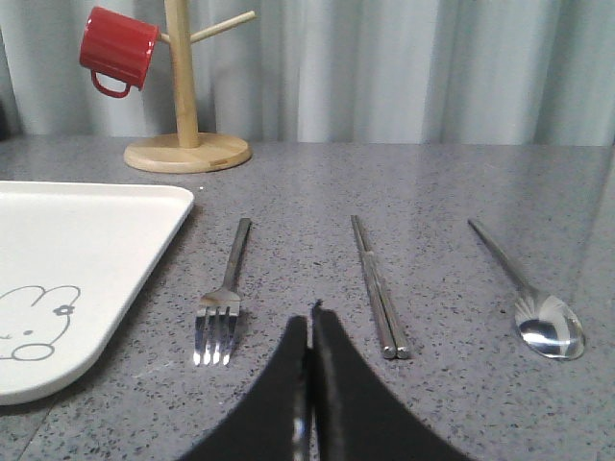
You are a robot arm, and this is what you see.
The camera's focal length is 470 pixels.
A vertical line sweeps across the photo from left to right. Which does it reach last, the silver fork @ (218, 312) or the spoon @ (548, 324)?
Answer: the spoon
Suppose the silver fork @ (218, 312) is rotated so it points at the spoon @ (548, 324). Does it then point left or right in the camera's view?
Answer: right
